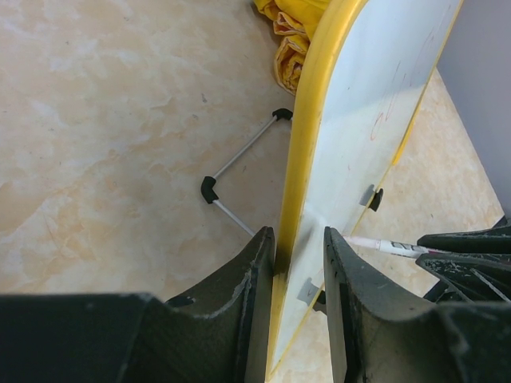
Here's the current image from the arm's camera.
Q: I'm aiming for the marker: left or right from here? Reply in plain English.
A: The marker is positioned to the gripper's right.
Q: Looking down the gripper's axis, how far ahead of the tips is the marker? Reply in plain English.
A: Moving straight along its axis, the tool tip reaches the level of the marker after 52 mm.
